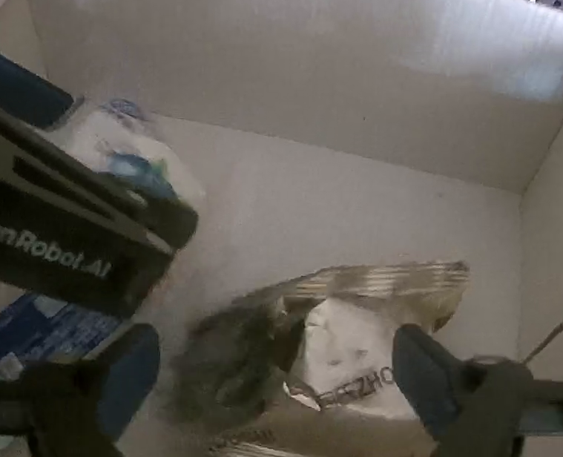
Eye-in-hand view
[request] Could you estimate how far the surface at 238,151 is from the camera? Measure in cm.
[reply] Approx. 27.9 cm.
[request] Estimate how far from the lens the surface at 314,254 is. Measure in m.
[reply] Approx. 0.248 m.
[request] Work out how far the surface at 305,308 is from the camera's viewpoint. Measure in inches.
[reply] Approx. 7.2 in.
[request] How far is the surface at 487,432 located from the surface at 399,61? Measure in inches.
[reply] Approx. 7.5 in.
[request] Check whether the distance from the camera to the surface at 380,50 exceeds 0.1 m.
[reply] Yes.
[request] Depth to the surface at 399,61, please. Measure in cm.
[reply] Approx. 23.0 cm.
